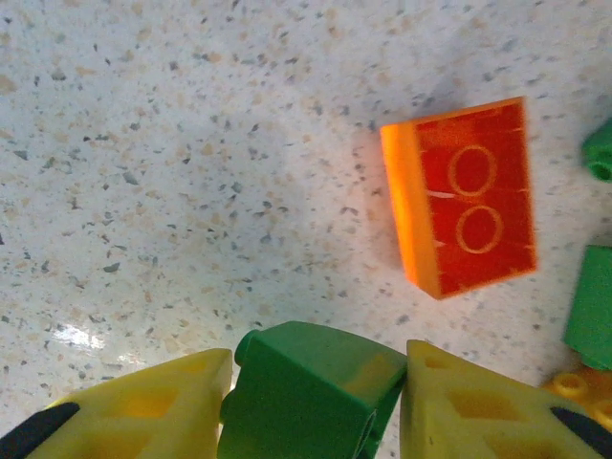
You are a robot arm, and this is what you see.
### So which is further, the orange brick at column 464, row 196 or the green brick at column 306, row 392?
The orange brick lies farther out.

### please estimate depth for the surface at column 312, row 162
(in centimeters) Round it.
11 centimeters, roughly.

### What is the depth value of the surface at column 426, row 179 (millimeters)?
Looks like 94 millimeters.

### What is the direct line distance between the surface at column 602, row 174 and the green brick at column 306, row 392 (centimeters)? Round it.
Just about 12 centimeters.

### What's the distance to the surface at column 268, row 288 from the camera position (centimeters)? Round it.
That's 11 centimeters.

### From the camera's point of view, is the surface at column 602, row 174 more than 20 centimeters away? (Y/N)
N

